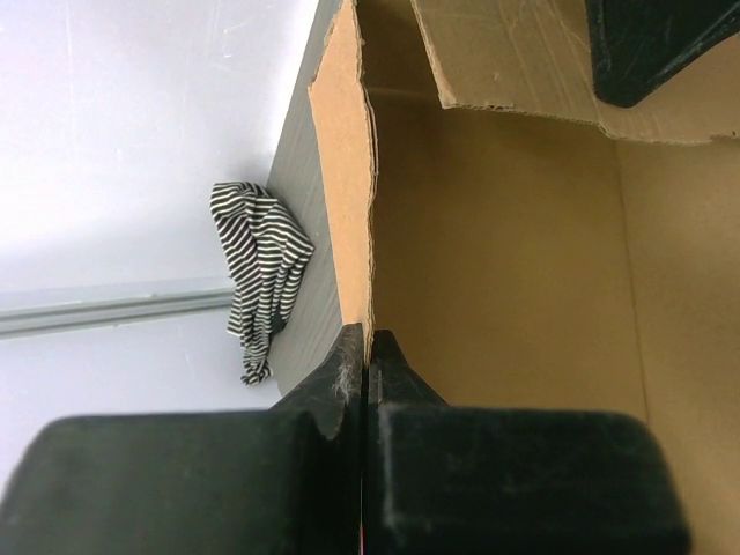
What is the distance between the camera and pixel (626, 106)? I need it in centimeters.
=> Its depth is about 13.2cm.
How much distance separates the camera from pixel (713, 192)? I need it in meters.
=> Looks like 0.217m.
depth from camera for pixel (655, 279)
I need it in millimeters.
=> 236mm or so.
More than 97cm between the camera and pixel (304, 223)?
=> Nope
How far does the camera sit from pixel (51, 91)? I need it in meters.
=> About 0.473m from the camera.
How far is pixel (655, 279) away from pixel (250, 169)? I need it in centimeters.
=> Just about 55.4cm.
